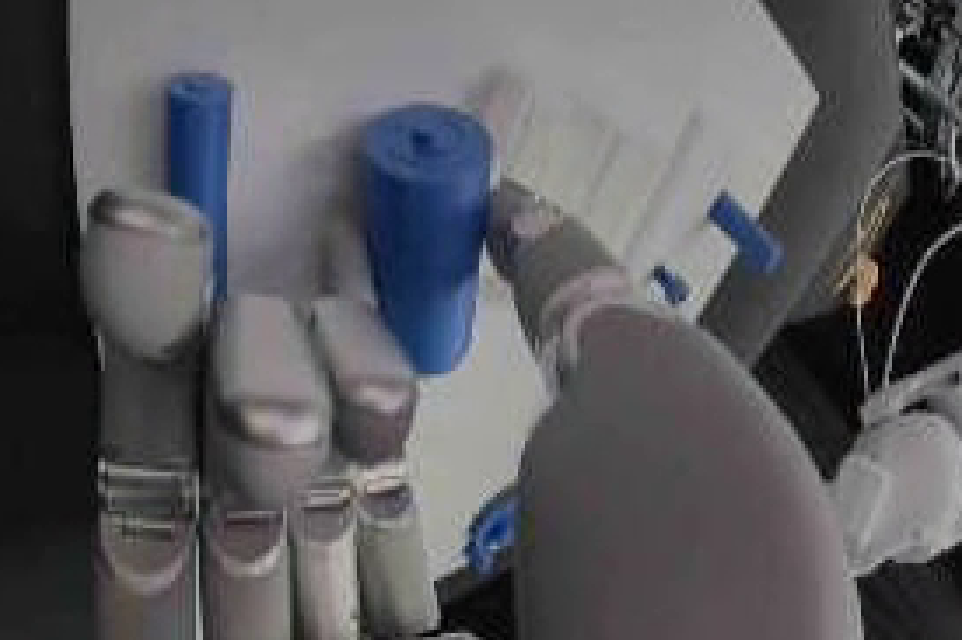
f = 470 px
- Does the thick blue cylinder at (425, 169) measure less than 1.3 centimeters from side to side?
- no
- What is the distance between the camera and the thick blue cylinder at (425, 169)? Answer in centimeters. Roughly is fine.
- That's 11 centimeters.
